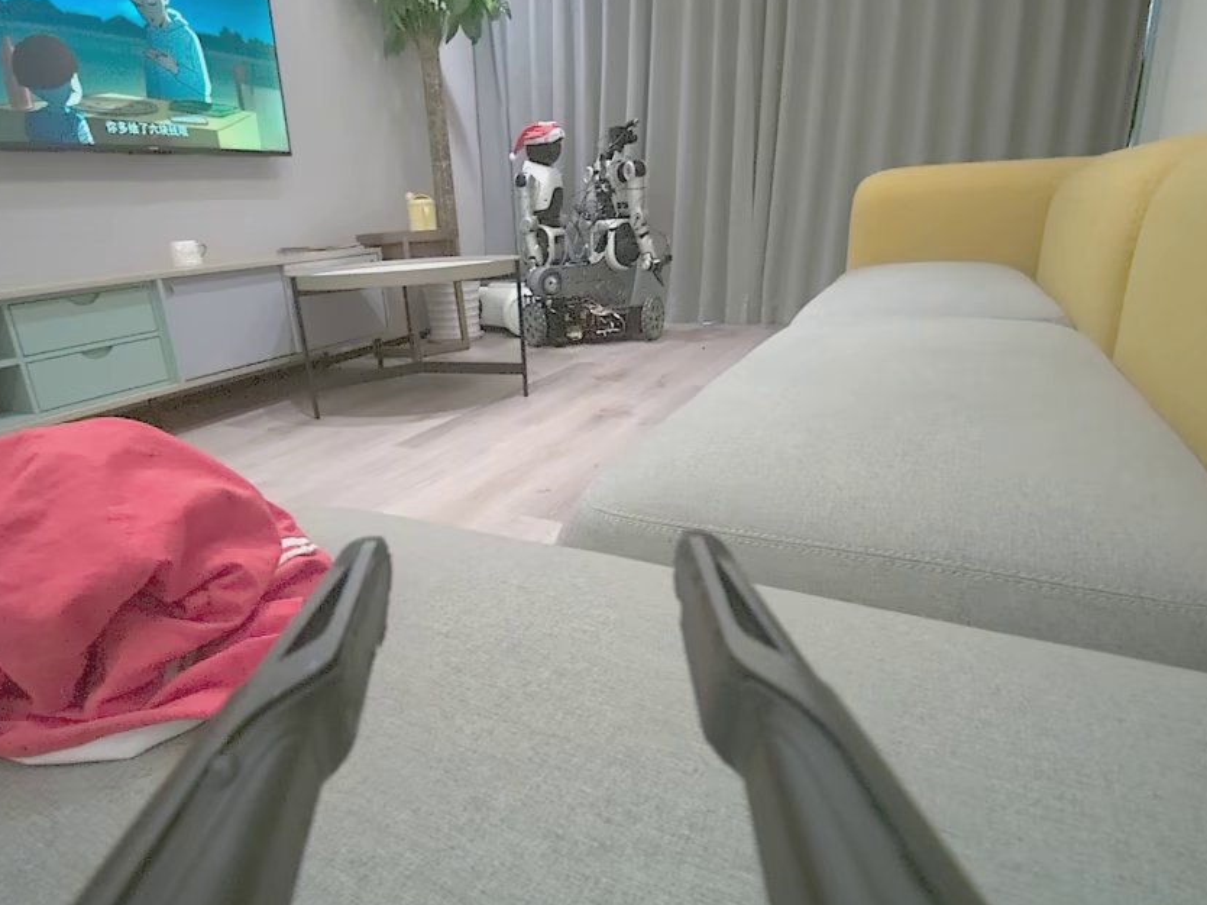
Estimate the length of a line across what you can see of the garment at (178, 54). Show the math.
Actual span ≈ 27.5 cm
Edges: (178, 12), (178, 99)
Apparent span = 99 - 12 = 87 px
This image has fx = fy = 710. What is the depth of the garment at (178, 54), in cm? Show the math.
Distance = focal length · actual span / apparent span = 710 · 27.5 / 87 = 224.4 cm
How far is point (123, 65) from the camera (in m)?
2.170
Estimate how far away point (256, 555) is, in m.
0.376
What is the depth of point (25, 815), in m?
0.287
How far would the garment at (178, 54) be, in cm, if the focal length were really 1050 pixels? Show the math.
Distance = focal length · actual span / apparent span = 1050 · 27.5 / 87 = 331.9 cm
